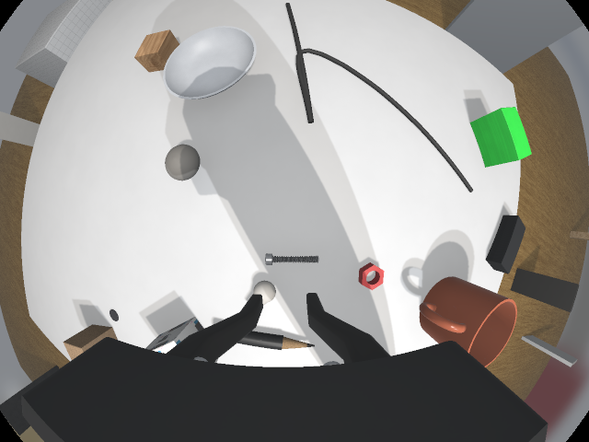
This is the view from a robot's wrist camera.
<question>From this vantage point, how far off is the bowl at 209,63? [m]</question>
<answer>0.219m</answer>
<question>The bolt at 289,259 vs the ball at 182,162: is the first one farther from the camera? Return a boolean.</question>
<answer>true</answer>
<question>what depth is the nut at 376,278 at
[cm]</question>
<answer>23.1cm</answer>
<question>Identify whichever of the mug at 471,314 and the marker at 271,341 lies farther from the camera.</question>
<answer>the marker</answer>
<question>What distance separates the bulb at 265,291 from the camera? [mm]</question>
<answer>212mm</answer>
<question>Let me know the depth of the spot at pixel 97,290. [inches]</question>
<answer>9.1in</answer>
